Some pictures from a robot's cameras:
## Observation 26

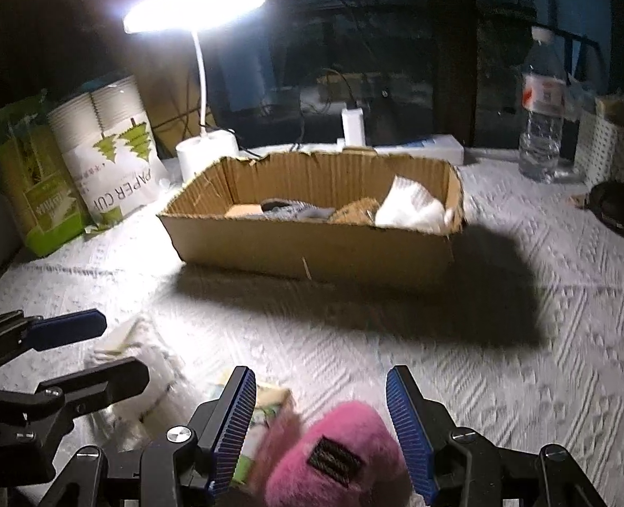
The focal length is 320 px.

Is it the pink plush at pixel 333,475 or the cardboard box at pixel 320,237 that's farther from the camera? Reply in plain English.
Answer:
The cardboard box, I'd say.
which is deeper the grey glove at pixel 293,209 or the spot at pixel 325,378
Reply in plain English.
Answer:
The grey glove at pixel 293,209, by depth.
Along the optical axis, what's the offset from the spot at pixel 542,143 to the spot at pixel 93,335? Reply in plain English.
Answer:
-178 mm, approximately.
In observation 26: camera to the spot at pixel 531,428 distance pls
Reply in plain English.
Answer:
141 mm, roughly.
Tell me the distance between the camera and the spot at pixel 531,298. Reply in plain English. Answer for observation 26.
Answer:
Around 220 mm.
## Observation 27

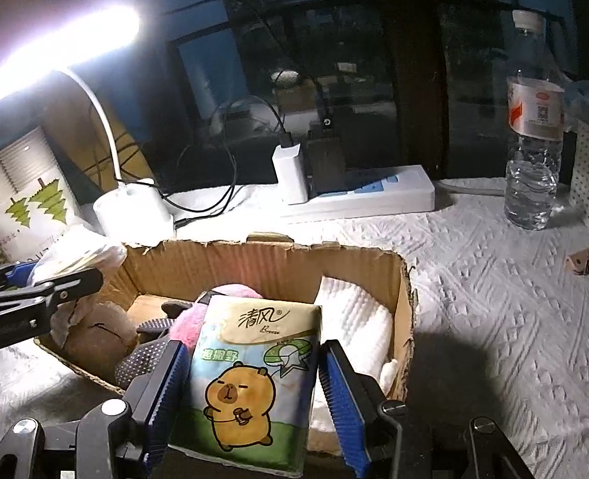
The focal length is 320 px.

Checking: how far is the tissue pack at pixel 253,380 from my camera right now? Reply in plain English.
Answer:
The camera is 98 mm from the tissue pack at pixel 253,380.
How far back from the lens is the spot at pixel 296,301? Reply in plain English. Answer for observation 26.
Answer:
Around 259 mm.
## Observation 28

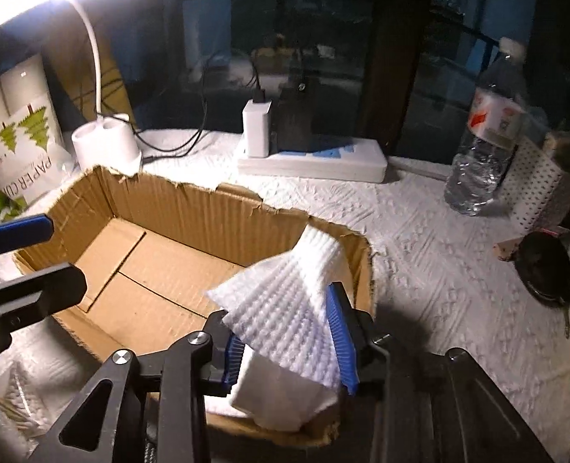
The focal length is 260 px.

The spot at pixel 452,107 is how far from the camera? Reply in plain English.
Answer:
Roughly 338 mm.
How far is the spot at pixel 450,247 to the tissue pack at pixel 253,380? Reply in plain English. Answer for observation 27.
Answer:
About 255 mm, straight-line.
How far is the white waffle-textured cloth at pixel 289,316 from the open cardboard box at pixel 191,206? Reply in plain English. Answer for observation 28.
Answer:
Roughly 127 mm.
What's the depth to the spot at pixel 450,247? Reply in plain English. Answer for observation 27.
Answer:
Approximately 285 mm.
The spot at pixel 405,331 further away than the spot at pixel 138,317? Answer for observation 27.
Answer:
No
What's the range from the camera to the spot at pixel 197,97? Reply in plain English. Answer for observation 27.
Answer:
The depth is 438 mm.
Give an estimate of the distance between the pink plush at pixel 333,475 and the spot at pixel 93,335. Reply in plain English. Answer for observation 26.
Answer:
It's about 166 mm.
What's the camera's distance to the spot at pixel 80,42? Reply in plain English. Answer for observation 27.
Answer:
175 mm.
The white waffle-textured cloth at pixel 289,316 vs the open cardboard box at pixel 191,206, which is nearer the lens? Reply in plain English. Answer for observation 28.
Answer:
That would be the white waffle-textured cloth.
